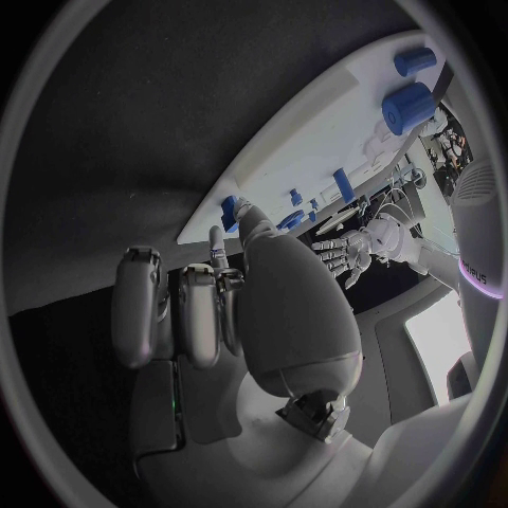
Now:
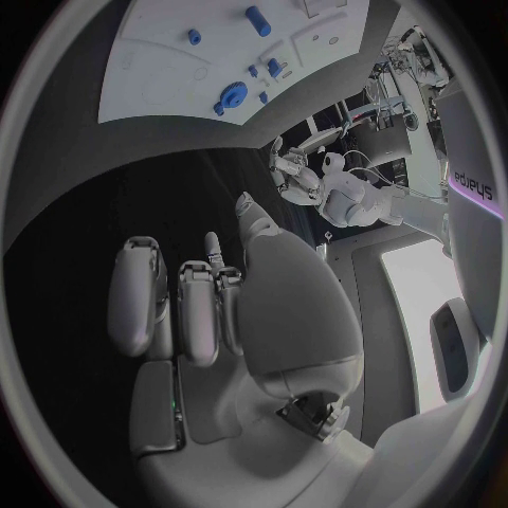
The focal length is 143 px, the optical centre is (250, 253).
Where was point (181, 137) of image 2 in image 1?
[238, 249]
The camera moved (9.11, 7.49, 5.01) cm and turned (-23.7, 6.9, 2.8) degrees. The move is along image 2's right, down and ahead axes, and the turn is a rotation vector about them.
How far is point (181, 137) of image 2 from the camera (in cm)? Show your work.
In image 1: (238, 249)
Lens distortion: too large to triangulate
Depth by eye ≈ 28.0 cm
